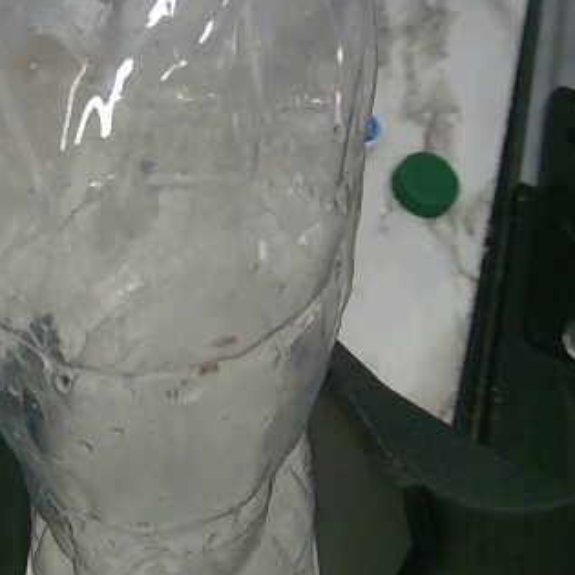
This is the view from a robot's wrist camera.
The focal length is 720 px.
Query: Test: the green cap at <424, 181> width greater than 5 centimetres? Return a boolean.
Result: False
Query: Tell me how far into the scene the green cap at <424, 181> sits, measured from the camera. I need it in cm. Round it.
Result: 42 centimetres
